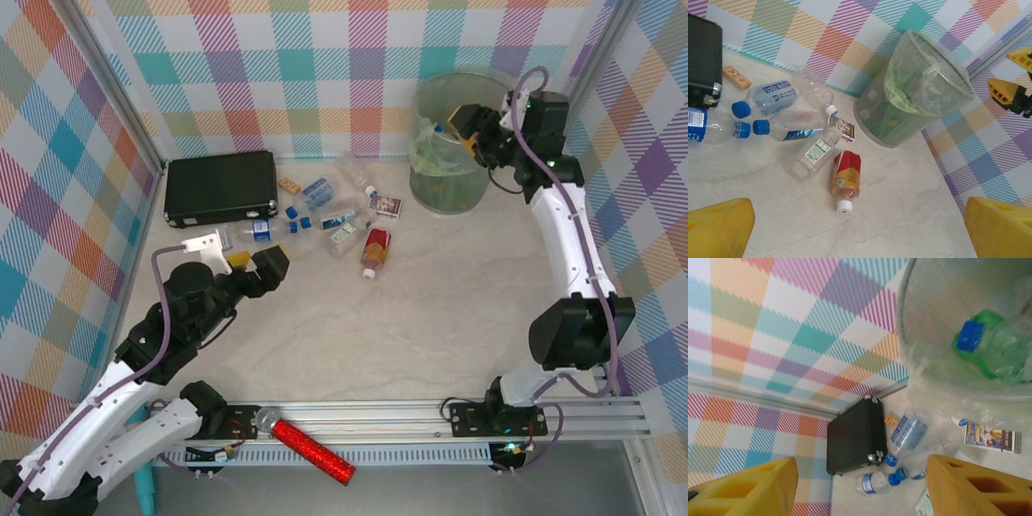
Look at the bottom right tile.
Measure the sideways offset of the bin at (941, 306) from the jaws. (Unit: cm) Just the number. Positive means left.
-10.5
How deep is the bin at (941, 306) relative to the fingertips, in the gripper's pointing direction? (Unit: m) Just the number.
0.222
